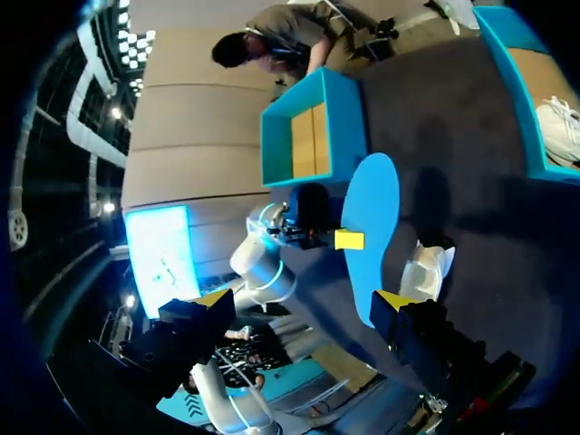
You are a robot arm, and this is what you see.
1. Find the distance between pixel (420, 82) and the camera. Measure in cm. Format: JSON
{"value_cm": 29.2}
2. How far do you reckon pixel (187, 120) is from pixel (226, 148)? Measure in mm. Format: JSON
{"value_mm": 600}
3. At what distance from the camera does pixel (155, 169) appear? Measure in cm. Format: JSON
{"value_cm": 143.7}
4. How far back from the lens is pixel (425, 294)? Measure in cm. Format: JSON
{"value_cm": 34.7}
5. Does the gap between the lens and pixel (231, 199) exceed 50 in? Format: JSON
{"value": true}
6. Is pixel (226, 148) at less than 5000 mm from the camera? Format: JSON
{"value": true}
